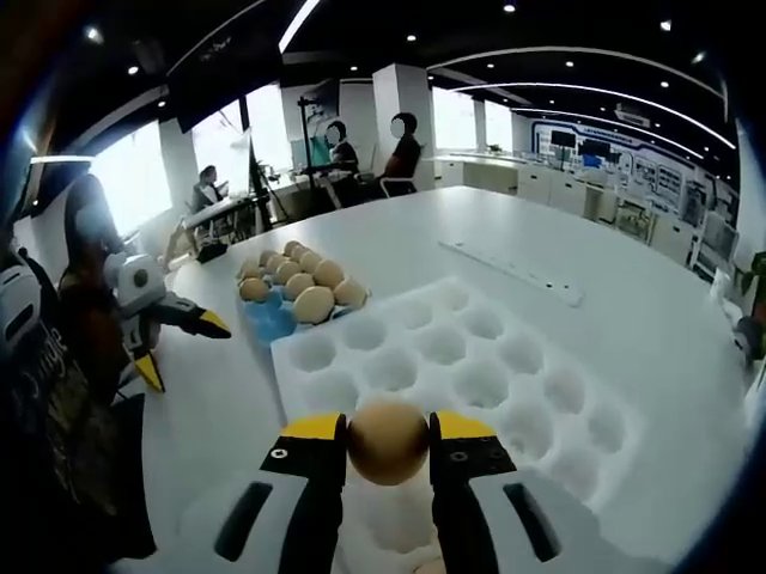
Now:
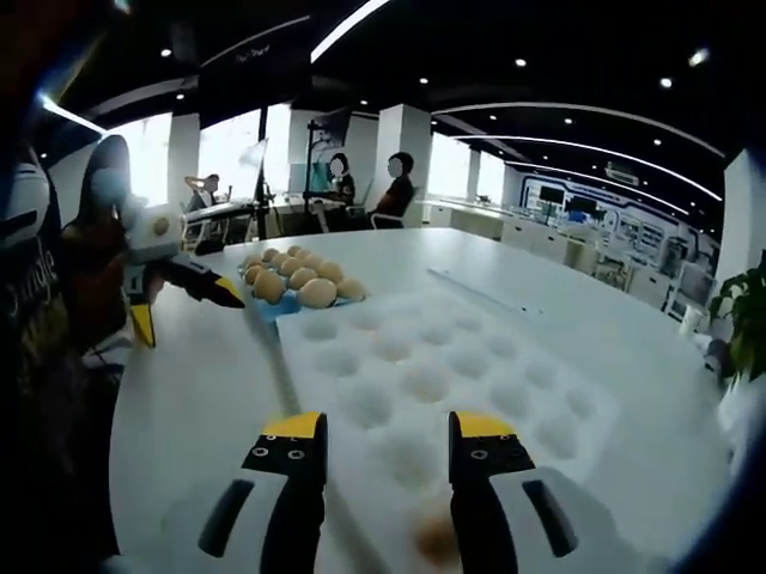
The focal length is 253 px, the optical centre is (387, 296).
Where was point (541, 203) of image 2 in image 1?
[554, 148]
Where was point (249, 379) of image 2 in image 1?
[255, 411]
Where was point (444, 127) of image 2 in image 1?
[442, 80]
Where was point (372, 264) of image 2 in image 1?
[379, 245]
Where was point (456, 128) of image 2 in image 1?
[455, 80]
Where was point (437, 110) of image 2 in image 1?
[432, 65]
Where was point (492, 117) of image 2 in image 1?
[490, 66]
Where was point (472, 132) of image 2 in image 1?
[472, 82]
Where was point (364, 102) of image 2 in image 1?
[354, 68]
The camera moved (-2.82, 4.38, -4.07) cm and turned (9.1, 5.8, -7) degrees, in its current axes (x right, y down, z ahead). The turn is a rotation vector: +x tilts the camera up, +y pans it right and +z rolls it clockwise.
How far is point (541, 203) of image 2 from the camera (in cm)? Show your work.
Match in image 1: (554, 148)
Lens distortion: too large to triangulate
Depth by eye ≈ 501.6 cm
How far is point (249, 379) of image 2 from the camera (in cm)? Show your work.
Match in image 1: (255, 411)
Lens distortion: too large to triangulate
Depth by eye ≈ 21.2 cm
